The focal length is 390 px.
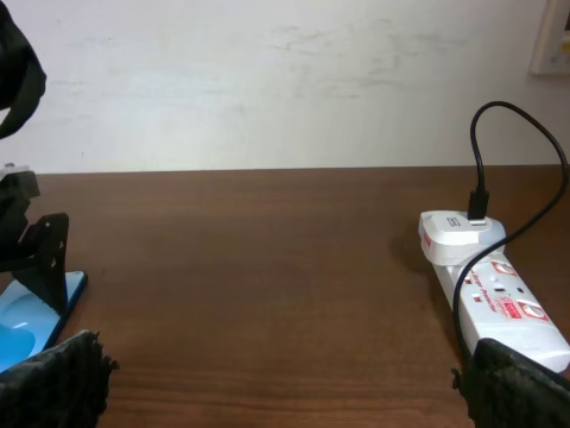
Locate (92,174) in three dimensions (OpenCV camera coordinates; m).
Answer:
(-0.322, -0.066, 0.643)

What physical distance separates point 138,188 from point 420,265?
41.9 centimetres

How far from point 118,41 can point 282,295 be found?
435 mm

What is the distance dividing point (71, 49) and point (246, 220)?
1.181 ft

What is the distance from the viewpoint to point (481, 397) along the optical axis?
8.9 centimetres

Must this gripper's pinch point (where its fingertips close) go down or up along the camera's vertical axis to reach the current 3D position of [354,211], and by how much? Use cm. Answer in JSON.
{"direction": "up", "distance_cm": 3.8}

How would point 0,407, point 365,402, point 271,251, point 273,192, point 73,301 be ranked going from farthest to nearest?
point 273,192 > point 271,251 > point 73,301 > point 365,402 > point 0,407

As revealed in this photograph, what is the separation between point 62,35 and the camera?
0.542 m

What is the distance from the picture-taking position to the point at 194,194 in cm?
56.1

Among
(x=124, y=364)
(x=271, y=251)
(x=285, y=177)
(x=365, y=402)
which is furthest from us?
(x=285, y=177)

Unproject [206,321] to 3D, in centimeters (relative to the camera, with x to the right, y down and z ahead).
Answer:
(-6.9, 9.4, 33.8)

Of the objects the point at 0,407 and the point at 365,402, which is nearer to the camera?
the point at 0,407

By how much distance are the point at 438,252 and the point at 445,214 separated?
1.67 inches

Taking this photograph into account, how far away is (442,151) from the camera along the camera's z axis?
0.606m

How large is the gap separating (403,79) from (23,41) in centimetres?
46.3

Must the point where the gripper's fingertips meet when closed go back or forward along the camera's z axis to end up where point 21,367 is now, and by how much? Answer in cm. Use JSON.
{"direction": "back", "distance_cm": 2.3}

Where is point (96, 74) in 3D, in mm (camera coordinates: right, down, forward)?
(-278, -206, 567)

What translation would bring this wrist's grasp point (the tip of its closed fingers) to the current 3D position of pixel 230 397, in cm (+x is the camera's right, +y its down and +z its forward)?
(-3.9, 9.6, 17.8)

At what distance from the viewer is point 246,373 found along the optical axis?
0.950ft

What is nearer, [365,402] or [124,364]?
[365,402]

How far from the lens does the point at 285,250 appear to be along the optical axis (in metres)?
0.428

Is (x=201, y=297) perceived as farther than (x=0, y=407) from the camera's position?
Yes

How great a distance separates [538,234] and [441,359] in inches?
9.44

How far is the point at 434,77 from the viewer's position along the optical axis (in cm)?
54.9

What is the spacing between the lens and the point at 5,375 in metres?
0.070

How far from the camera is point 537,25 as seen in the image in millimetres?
510

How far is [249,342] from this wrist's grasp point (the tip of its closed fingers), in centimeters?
23.4
